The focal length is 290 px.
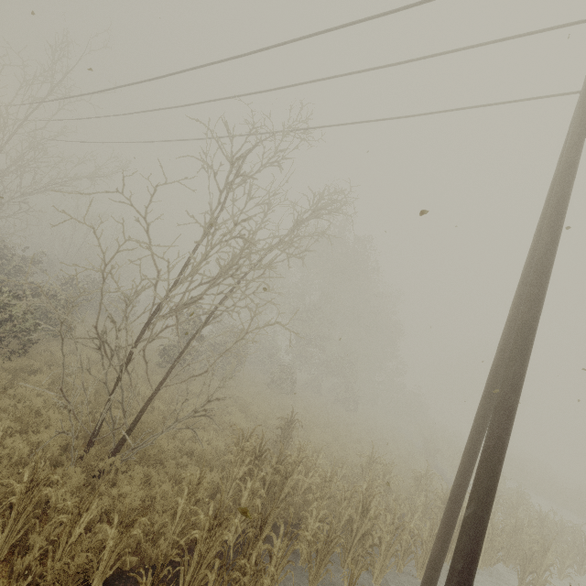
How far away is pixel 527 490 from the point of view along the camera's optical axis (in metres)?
25.6

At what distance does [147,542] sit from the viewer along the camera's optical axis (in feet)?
18.2

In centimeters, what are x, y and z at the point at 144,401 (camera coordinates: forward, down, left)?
(1121, 415, 569)

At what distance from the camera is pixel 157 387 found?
7.43 meters

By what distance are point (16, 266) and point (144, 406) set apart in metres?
14.9

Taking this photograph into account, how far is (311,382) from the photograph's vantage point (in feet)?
95.3

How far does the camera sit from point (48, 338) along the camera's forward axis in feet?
45.4

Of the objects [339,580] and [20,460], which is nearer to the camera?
[20,460]

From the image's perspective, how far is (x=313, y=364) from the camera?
101 ft

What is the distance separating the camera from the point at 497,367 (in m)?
5.79

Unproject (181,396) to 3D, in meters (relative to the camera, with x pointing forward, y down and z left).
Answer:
(14.05, 4.99, 5.34)

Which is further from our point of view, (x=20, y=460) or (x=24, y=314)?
(x=24, y=314)

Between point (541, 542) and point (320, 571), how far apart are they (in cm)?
885

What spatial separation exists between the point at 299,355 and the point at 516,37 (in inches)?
1022

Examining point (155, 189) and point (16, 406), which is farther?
point (16, 406)

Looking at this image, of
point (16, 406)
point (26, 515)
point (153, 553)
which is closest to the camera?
point (26, 515)

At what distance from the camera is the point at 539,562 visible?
934cm

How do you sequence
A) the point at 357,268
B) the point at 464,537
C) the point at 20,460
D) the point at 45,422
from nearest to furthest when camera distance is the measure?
the point at 464,537, the point at 20,460, the point at 45,422, the point at 357,268

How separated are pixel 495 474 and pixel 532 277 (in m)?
2.90

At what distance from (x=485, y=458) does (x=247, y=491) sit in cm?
482

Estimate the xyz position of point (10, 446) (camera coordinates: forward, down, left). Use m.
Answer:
(5.98, 3.13, 5.76)

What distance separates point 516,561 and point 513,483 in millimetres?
20113
